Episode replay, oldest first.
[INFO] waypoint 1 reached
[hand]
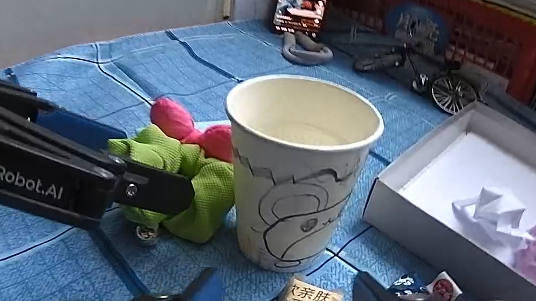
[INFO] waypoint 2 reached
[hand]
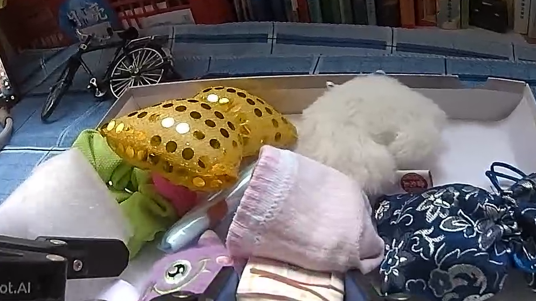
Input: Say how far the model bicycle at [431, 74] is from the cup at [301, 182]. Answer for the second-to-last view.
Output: 38 centimeters
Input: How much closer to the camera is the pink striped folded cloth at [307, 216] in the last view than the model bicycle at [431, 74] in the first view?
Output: 32 centimeters
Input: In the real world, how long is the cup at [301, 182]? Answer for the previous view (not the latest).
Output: 10 centimeters
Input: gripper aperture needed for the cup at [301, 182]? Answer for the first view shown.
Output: 6 centimeters
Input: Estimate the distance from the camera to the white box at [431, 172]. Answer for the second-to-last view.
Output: 33 centimeters
